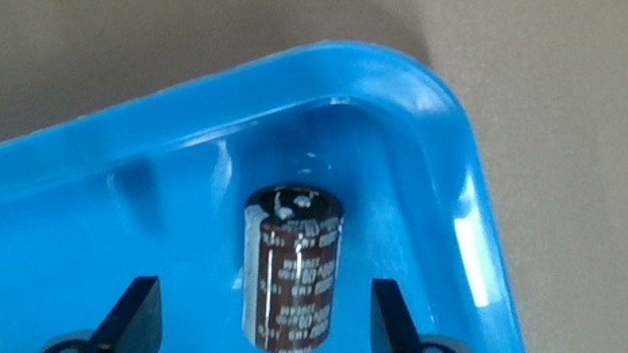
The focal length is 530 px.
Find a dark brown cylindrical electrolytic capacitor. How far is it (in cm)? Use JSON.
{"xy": [295, 268], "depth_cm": 15.2}
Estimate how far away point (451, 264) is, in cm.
15.1
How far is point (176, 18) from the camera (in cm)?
15.9
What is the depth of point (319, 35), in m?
0.158
